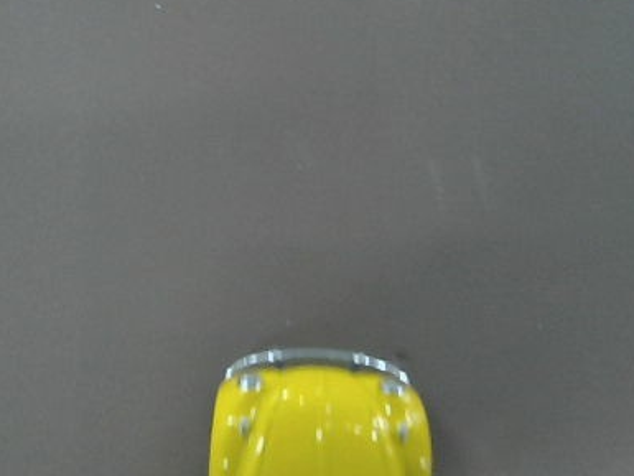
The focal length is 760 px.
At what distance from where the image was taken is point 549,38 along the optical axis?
22.2 centimetres

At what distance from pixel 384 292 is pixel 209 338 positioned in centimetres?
4.6

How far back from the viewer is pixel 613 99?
8.62 inches

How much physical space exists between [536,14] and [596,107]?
3.2cm

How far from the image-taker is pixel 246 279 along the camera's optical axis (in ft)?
0.64

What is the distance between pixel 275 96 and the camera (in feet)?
0.68

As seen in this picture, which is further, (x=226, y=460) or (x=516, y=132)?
(x=516, y=132)

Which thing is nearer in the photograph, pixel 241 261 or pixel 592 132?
pixel 241 261

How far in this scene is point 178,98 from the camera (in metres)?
0.20

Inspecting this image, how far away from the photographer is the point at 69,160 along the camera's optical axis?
19.6 centimetres

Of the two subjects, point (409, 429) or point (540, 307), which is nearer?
point (409, 429)

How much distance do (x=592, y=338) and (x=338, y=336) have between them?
0.212 feet

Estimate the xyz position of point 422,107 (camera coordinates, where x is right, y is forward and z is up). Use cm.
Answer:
(2.9, 21.2, 3.6)

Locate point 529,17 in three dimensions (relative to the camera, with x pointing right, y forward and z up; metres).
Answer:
(0.061, 0.223, 0.064)

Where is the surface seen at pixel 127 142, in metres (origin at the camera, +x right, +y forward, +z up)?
(-0.050, 0.199, 0.025)

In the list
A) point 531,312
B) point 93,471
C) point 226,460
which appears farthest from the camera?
point 531,312

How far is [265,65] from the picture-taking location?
20.9 cm

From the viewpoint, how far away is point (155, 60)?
0.676ft

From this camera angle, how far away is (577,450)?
0.19 metres

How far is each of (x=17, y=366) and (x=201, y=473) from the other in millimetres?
51

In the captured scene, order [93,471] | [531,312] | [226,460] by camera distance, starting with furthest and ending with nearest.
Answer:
[531,312]
[93,471]
[226,460]

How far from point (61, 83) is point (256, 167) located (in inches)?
2.27
